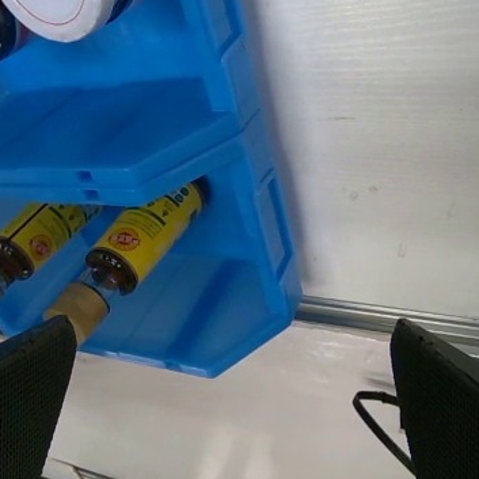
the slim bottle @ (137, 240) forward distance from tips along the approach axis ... 14cm
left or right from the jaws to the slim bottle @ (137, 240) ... Left
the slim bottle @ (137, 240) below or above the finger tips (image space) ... Above
